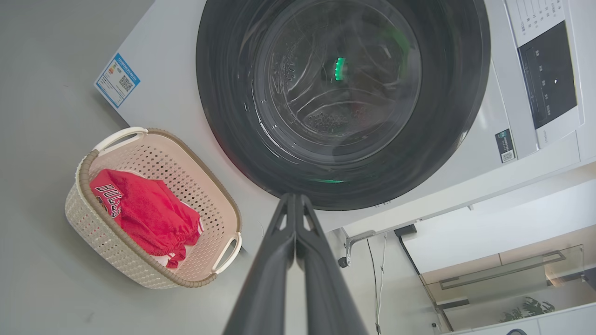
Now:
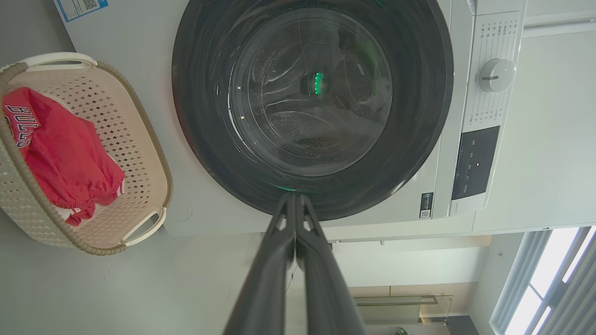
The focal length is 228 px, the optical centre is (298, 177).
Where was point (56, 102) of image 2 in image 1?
[130, 173]
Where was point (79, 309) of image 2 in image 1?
out of view
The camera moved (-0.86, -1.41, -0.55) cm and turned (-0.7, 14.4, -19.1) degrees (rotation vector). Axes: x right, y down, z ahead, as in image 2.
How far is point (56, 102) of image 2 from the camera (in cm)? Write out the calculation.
In image 1: (130, 173)
Lens distortion: too large to triangulate
Estimated depth ≈ 30.5 cm
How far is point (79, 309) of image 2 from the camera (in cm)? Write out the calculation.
In image 1: out of view, so can't triangulate
Estimated depth ≈ 39.2 cm
